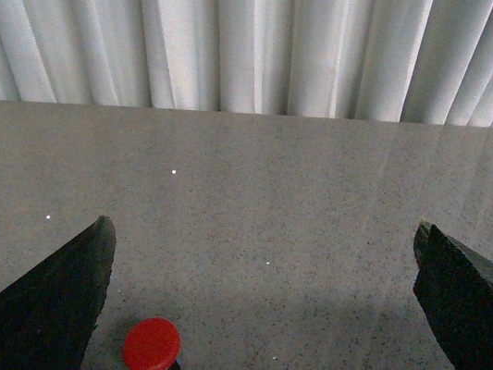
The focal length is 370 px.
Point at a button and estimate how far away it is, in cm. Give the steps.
Position in the image: (152, 344)
Edges: (123, 343), (180, 343)
Apparent size = 180 − 123 = 57 px
True size ≈ 3.9 cm
Distance from the camera = focal length × true size ÷ apparent size = 370 × 3.9 ÷ 57 = 25.3 cm
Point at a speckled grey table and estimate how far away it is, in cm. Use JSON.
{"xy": [302, 185], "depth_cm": 52.6}
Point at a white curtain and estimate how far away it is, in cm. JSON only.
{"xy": [238, 18], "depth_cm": 61.0}
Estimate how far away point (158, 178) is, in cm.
54.1
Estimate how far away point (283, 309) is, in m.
0.353
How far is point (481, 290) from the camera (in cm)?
7.6
